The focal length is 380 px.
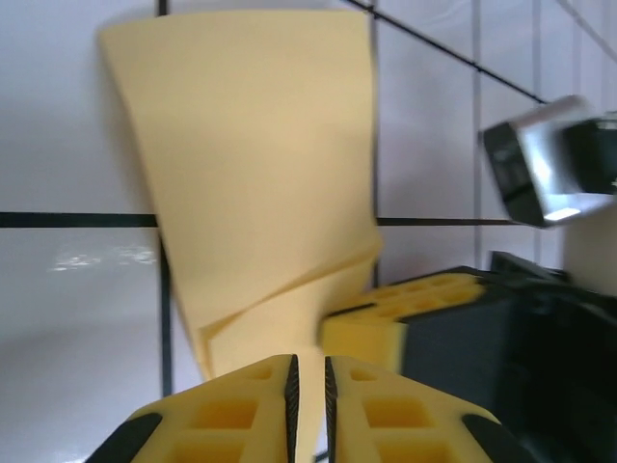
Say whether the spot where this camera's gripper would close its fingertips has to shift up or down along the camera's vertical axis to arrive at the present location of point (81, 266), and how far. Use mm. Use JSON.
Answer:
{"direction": "up", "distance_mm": 25}

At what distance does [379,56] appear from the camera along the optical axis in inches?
7.25

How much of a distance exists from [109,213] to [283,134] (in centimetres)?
7.0

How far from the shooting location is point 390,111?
190 mm

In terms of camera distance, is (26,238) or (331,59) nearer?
(26,238)

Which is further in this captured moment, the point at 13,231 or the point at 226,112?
the point at 226,112

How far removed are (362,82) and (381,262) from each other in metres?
0.085

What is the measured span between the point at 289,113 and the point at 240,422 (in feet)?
0.376

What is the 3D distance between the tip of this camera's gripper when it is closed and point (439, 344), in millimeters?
54

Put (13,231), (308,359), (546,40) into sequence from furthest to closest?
1. (546,40)
2. (308,359)
3. (13,231)

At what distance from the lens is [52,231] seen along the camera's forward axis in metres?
0.101

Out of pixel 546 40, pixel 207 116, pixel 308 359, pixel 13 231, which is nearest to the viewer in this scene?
pixel 13 231

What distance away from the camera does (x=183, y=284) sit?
12.4 cm

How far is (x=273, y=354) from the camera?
0.147 m

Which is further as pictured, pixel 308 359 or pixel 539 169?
pixel 308 359

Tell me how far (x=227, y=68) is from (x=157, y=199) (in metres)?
0.053

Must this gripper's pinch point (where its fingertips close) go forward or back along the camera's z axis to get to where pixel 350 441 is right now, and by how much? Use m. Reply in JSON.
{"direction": "back", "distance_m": 0.037}

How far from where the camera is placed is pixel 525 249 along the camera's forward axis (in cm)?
29.5

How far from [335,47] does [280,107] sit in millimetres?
44

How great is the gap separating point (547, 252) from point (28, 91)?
36.0 centimetres

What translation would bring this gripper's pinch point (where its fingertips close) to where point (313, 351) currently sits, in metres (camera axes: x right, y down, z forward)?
(0.002, 0.015, 0.065)

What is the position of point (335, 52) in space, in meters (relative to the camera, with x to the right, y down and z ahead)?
(0.013, -0.079, 0.166)

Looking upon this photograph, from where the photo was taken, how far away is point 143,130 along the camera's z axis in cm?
11.5

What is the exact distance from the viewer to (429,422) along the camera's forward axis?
64 millimetres

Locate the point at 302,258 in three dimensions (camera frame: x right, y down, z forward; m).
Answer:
(-0.002, 0.010, 0.154)

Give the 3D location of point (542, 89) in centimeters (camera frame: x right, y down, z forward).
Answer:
(19.6, -12.0, 31.4)

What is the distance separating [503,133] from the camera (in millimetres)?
142
